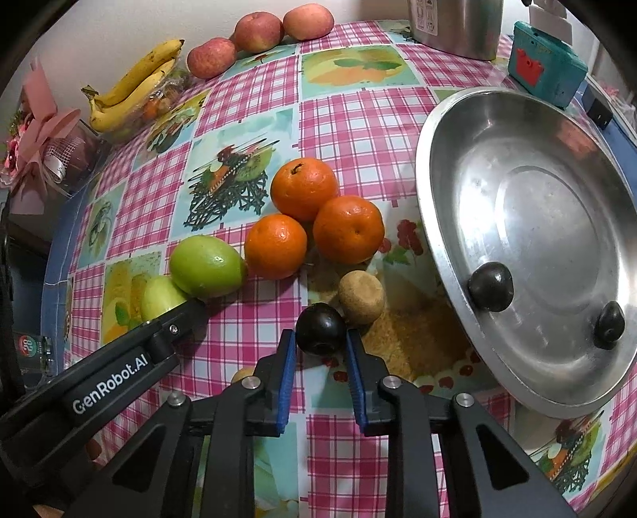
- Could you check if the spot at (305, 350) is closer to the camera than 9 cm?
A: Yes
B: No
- B: No
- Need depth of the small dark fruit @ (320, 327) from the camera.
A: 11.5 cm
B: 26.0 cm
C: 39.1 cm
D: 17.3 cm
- A: 11.5 cm
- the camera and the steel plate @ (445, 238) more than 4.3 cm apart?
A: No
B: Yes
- B: Yes
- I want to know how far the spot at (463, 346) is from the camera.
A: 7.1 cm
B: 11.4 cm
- B: 11.4 cm
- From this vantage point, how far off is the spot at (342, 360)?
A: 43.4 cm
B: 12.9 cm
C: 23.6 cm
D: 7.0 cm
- B: 12.9 cm
